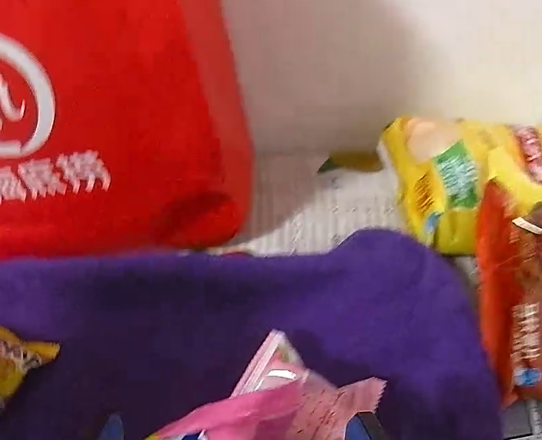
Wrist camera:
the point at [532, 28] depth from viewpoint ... 10.4 inches
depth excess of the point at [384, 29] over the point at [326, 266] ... 2.1 inches
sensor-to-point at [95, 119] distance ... 7.7 inches
